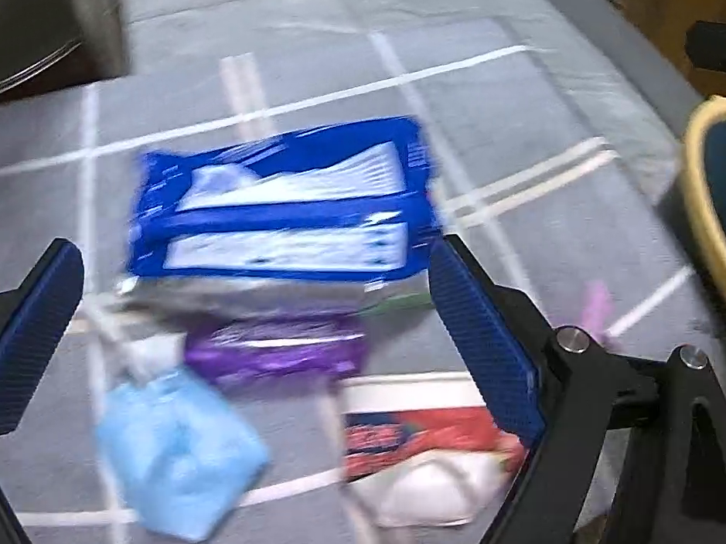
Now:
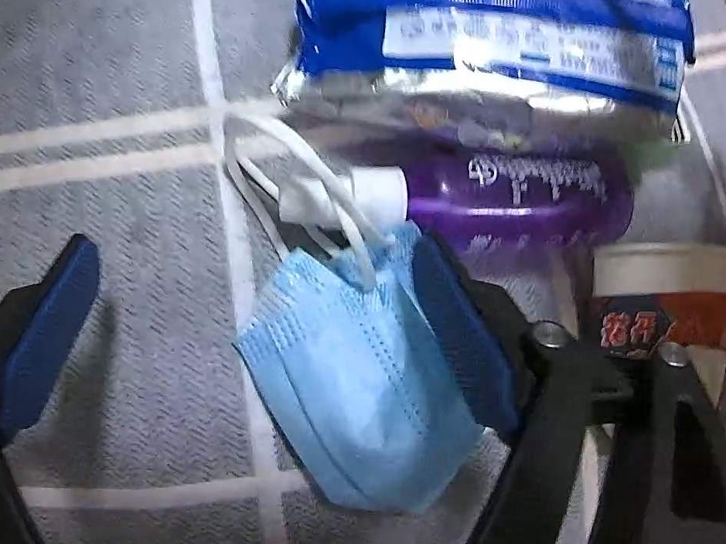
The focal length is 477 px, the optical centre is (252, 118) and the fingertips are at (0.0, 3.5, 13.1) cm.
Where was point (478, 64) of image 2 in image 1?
[222, 269]
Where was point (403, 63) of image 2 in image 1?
[177, 272]
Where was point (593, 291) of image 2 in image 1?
[347, 409]
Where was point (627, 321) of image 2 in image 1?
[373, 430]
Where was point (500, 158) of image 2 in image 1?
[250, 324]
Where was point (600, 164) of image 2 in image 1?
[333, 322]
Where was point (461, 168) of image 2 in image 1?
[217, 333]
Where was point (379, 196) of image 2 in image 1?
[161, 352]
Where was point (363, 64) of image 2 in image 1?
[159, 273]
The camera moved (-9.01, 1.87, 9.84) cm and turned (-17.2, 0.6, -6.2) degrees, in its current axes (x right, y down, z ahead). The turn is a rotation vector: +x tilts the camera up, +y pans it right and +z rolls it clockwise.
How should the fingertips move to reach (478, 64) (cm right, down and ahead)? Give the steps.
Same point in image 1: (222, 269)
Lens distortion: too large to triangulate
Depth ≈ 13.4 cm
Right of the camera ≈ 7.0 cm
Down from the camera ≈ -1.7 cm
From the fingertips = (right, down, depth) − fingertips = (7.0, -1.7, 13.4) − (0.0, 3.5, 13.1) = (7.0, -5.2, 0.3) cm
Would closing now pinch that exact spot? no
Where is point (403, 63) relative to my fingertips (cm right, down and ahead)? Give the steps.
Same point in image 1: (177, 272)
Lens distortion: small
Corrected for the turn = (177, 272) rotated by (17.2, -0.6, 6.2) degrees = (167, 115)
Shift in x = 167 − 403 = -236 px
Pixels from centre = 167 − 252 = -85 px
Depth = (focal length × move right − pixels from centre × move ahead) ÷ shift = (477 × (-9.01) − (-85) × 9.84) ÷ (-236) = (-4297.77 − (-836.4)) ÷ (-236) = -3461.37 ÷ (-236) = 14.7 cm
Right of the camera ≈ 4.9 cm
Down from the camera ≈ -1.8 cm
From the fingertips = (right, down, depth) − fingertips = (4.9, -1.8, 14.7) − (0.0, 3.5, 13.1) = (4.9, -5.3, 1.6) cm
Would closing now pinch that exact spot? no
